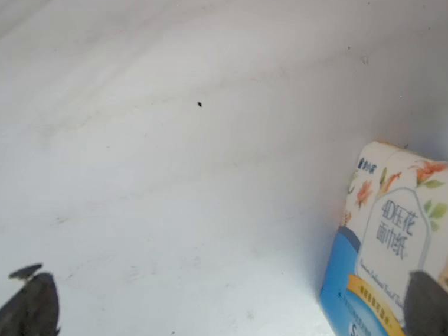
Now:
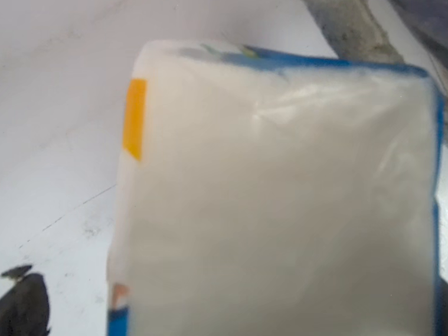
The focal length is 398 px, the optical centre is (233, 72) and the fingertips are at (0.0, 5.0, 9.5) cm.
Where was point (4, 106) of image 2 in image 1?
[212, 117]
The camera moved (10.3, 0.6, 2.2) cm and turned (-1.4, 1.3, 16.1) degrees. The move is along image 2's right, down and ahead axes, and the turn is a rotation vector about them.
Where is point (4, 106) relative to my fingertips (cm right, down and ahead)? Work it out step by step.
In image 1: (212, 117)
Lens distortion: small
With the camera's turn undone = (212, 117) rotated by (1.4, -1.3, -16.1) degrees = (215, 113)
Shift in x = 215 - 4 = 211 px
Pixels from centre = 215 - 233 = -18 px
Depth = (focal length * move right - pixels from centre * move ahead) / shift = (398 * 10.3 - (-18) * 2.2) / 211 = (4099.4 - (-39.6)) / 211 = 4139 / 211 = 19.6 cm
Right of the camera = (x - centre x) * depth / focal length = (4 - 233) * 19.6 / 398 = -11.3 cm
Down from the camera = (y - centre y) * depth / focal length = (106 - 72) * 19.6 / 398 = 1.7 cm
Offset = (right, down, depth) - fingertips = (-11.3, 1.7, 19.6) - (0.0, 5.0, 9.5) = (-11.3, -3.3, 10.1) cm
Would closing now pinch that exact spot? no
